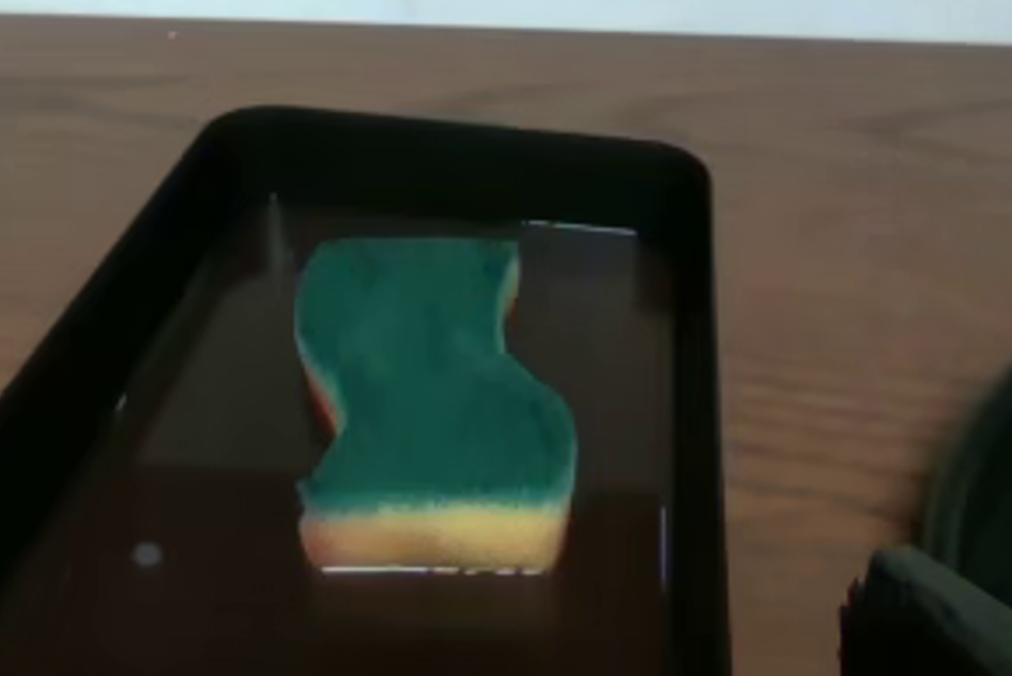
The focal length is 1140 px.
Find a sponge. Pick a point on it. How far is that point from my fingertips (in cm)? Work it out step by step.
Where the fingertips would meet: pixel (403, 605), depth ≈ 9.5 cm
Sponge: pixel (442, 485), depth ≈ 28.8 cm
Forward = object depth - fingertip depth = 28.8 - 9.5 = 19.3 cm
Right of the fingertips ≈ 0.8 cm
Down from the fingertips ≈ 3.8 cm
Total distance = sqrt(forward^2 + right^2 + down^2) = sqrt(19.3^2 + 0.8^2 + 3.8^2) = 19.7 cm
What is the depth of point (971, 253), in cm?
43.1
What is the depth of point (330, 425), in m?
0.316
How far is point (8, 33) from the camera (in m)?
0.612
